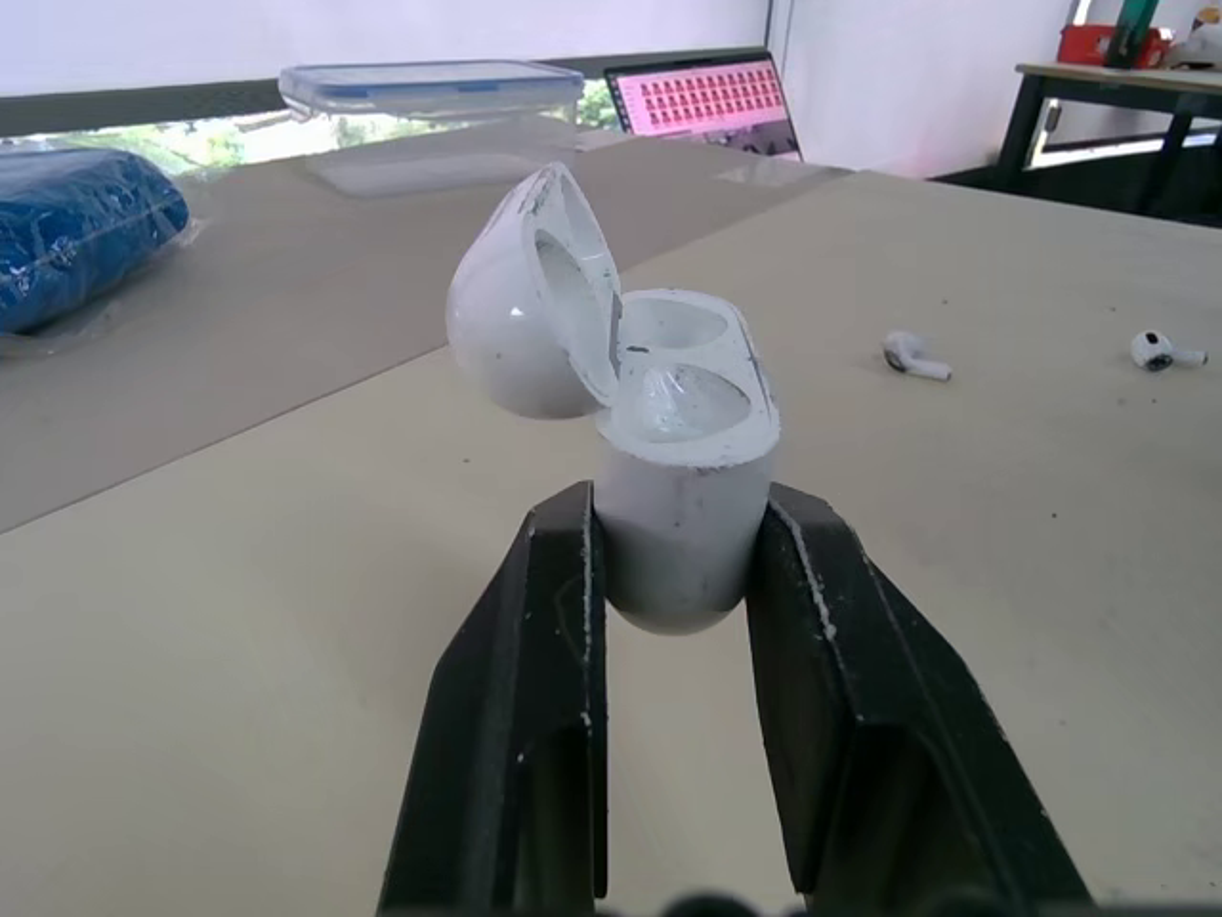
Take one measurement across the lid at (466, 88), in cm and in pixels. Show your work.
True size: about 21.4 cm
Endpoints: (279, 88), (581, 88)
Size in the image = 581 - 279 = 302 px
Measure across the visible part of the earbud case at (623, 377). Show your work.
True size: about 4.8 cm
Endpoints: (508, 197), (746, 568)
Size in the image = sqrt((746 - 508)^2 + (568 - 197)^2) = 441 px
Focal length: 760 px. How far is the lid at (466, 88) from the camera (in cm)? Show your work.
Depth = focal length * true size / size in the image = 760 * 21.4 / 302 = 53.9 cm
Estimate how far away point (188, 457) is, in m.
0.23
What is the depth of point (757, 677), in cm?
8.5
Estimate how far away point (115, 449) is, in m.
0.23
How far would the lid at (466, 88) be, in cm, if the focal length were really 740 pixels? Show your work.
Depth = focal length * true size / size in the image = 740 * 21.4 / 302 = 52.4 cm
